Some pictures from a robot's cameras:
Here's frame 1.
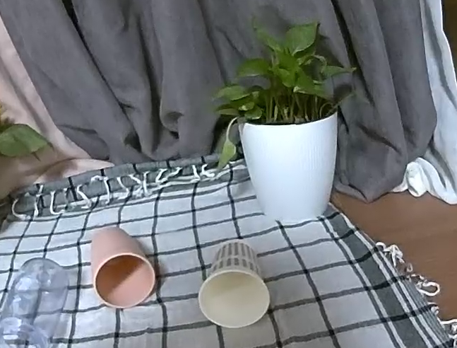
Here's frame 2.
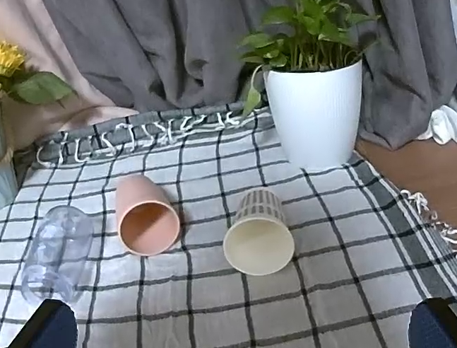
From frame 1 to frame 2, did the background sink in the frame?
no

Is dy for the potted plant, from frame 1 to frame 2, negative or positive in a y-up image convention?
positive

